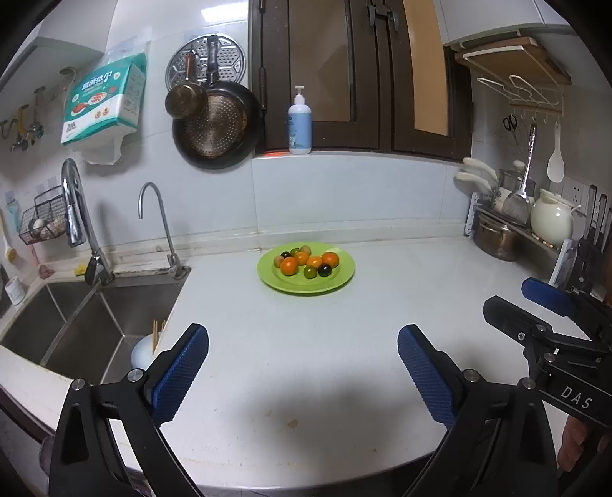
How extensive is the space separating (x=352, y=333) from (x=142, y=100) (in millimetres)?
726

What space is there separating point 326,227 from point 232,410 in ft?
1.668

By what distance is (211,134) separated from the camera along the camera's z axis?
1.517 ft

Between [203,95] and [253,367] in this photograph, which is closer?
[253,367]

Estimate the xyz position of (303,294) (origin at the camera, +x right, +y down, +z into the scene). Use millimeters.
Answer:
(-5, 89, 458)

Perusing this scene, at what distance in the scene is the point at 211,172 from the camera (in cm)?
54.0

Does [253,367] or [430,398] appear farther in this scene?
[253,367]

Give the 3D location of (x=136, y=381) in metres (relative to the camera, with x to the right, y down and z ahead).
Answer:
(-0.061, 0.047, 0.058)

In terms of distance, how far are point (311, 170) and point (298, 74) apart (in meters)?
0.297

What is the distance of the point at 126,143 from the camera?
0.452m

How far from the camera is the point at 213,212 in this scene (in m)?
0.589

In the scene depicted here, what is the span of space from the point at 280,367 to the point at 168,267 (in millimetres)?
443

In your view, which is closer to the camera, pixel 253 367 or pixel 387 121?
pixel 253 367

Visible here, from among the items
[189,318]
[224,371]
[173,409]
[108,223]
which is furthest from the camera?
[108,223]

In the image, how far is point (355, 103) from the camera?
1.878 ft

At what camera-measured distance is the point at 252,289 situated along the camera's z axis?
18.62 inches

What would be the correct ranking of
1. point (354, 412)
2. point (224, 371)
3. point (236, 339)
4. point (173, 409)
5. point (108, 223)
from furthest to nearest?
point (108, 223) > point (236, 339) > point (224, 371) > point (354, 412) > point (173, 409)

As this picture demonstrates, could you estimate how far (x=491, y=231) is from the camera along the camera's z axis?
22.02 inches

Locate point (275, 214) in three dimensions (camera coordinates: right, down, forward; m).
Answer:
(-0.081, -0.090, 0.617)

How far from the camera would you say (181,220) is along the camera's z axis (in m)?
0.581

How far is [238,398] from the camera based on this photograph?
251 millimetres

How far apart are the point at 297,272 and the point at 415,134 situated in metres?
0.559

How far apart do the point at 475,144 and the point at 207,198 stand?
2.974ft
